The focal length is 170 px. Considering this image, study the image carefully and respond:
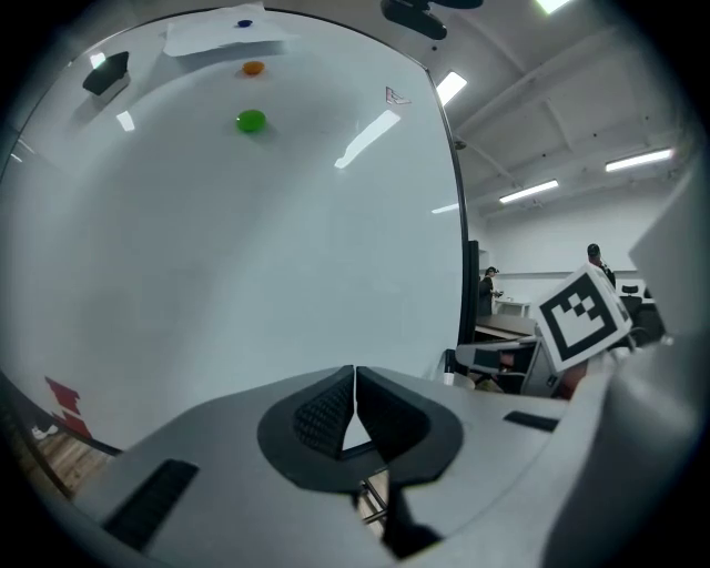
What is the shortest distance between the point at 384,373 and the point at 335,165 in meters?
0.198

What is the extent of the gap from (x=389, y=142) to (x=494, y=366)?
1.035 ft

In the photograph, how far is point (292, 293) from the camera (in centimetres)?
14.6

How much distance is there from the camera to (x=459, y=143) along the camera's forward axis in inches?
64.43

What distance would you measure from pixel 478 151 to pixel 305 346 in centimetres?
411.1

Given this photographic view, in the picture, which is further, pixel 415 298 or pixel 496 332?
pixel 496 332

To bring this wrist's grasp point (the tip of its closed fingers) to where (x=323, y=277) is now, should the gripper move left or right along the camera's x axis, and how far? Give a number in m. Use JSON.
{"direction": "left", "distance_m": 0.039}

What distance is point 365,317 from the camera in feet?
0.591

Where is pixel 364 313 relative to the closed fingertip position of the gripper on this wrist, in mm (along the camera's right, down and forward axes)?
(2, -21, 69)

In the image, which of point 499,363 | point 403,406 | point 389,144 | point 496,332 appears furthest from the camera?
point 496,332

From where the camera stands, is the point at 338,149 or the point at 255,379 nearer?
the point at 255,379

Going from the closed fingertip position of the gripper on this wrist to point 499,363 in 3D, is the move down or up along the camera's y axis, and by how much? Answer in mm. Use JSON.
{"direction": "down", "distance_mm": 35}

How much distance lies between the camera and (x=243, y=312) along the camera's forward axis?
0.419 ft

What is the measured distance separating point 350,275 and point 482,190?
5149 millimetres

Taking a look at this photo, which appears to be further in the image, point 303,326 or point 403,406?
point 303,326

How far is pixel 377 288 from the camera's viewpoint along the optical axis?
186mm

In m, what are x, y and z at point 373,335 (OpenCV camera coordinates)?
(0.020, 0.059, 0.184)

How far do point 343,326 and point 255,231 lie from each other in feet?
0.403

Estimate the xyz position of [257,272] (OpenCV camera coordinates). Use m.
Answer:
(-0.084, -0.010, 0.133)

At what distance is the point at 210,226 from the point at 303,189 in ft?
0.300

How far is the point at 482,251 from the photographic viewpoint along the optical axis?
457.6 cm

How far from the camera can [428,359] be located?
0.761 ft

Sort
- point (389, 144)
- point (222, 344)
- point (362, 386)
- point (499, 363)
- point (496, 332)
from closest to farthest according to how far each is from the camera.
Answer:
point (362, 386) → point (222, 344) → point (499, 363) → point (389, 144) → point (496, 332)

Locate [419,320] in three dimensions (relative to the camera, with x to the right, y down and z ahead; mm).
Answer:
(88, 50, 218)

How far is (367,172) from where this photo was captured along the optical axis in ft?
0.582

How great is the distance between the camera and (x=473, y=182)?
126.87 inches

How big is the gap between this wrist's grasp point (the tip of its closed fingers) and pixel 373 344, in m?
0.077
